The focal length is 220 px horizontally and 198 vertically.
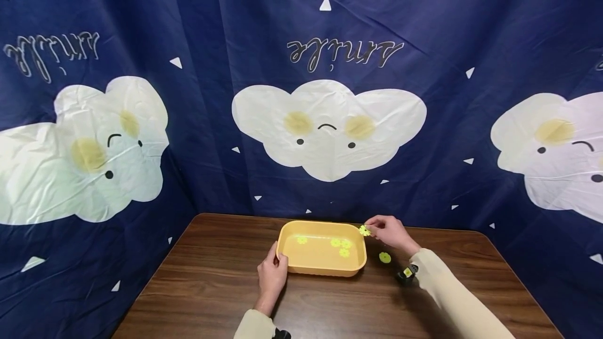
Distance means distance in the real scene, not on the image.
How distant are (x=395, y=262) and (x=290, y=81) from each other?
24.53 inches

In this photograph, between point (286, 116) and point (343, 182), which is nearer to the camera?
point (286, 116)

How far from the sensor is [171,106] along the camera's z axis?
558 millimetres

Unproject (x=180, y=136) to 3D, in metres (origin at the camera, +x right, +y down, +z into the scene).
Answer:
(-0.357, -0.100, 0.613)

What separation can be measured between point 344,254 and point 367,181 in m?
0.250

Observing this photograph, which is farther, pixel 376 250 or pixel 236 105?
pixel 376 250

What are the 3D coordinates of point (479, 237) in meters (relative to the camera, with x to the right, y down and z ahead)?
(0.567, 0.253, 0.736)

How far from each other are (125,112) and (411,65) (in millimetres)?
642

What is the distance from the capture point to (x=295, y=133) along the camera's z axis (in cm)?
56.5

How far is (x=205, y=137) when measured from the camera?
611mm

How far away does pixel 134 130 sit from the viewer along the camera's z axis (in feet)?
1.752

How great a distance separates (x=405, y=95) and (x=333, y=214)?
1.538 feet

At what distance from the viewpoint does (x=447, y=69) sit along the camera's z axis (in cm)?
44.7

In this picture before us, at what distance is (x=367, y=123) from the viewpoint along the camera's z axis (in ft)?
1.723

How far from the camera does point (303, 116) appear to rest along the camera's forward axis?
21.02 inches

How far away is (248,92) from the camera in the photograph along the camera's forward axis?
1.665 feet

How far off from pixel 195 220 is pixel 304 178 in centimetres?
43.4

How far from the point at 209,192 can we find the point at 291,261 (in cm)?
35.9

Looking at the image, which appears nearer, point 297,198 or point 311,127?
point 311,127

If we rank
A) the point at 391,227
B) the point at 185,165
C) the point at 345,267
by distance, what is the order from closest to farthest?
the point at 391,227 → the point at 345,267 → the point at 185,165

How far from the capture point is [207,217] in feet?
2.582

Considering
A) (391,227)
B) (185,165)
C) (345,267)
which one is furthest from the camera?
(185,165)

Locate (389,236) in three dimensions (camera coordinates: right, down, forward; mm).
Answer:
(195, 183, 539)
